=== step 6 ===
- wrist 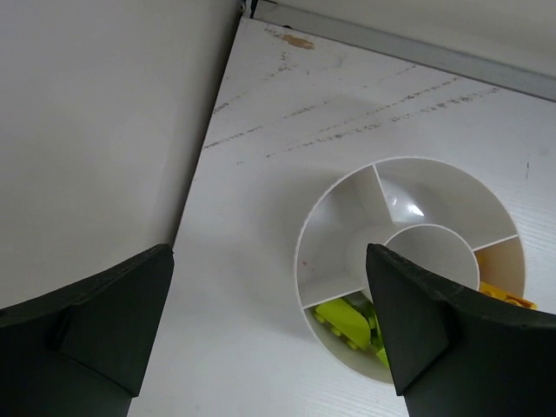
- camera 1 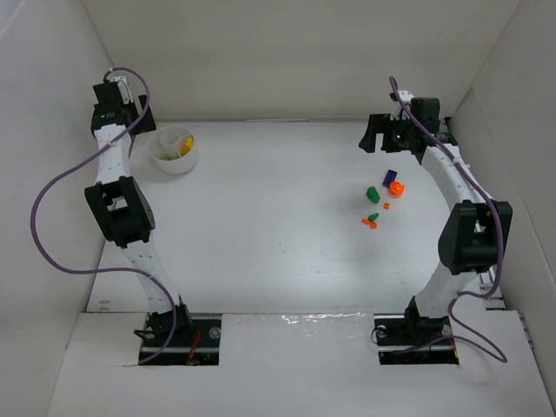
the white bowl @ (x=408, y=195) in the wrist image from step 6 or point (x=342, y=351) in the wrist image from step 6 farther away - The white bowl @ (x=408, y=195) in the wrist image from step 6.
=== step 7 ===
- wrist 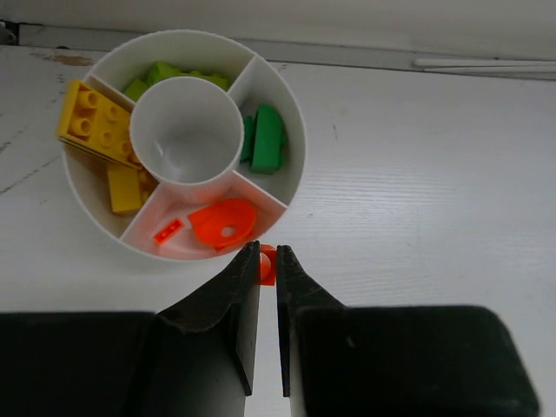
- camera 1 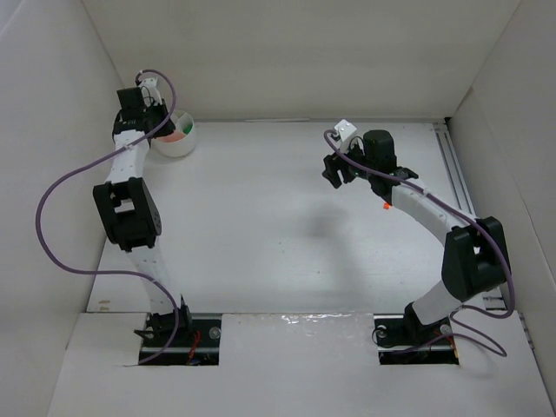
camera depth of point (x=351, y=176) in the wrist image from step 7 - 12.9 inches.
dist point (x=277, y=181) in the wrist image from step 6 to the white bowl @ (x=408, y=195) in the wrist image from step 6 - 4.6 inches.
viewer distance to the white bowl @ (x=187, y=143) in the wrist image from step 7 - 11.1 inches.
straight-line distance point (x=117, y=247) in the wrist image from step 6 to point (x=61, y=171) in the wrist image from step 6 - 3.2 inches.
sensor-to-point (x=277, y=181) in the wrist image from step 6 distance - 12.3 inches.
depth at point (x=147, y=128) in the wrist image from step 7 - 8.1 inches.
